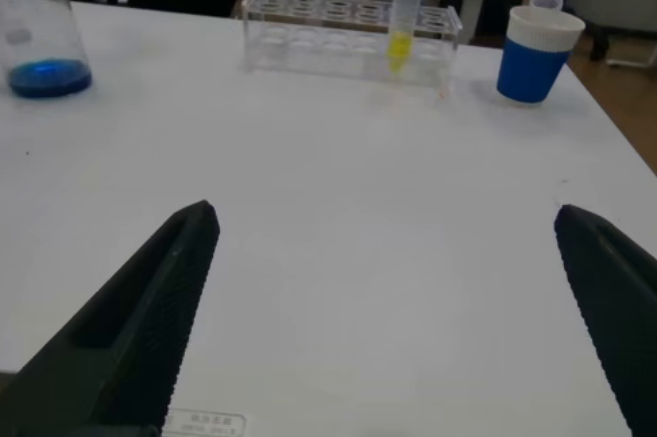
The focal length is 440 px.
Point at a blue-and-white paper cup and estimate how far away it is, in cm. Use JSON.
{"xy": [544, 30], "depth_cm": 44.0}
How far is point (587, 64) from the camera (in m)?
2.684
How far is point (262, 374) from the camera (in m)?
0.238
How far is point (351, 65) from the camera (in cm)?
51.9
